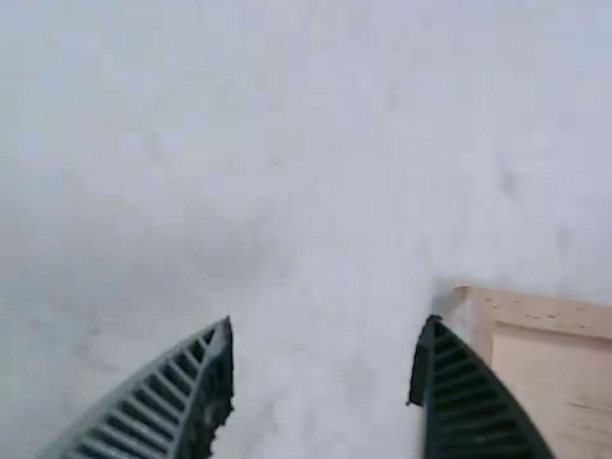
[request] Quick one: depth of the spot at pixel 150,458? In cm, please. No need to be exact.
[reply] Its depth is about 9 cm.
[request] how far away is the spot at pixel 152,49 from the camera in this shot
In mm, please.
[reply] That's 181 mm.
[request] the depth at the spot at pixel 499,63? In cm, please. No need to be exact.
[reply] Around 20 cm.
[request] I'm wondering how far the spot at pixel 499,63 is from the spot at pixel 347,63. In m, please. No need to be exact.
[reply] Around 0.05 m.
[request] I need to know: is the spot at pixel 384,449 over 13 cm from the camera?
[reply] yes
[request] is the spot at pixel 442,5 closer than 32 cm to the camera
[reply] yes
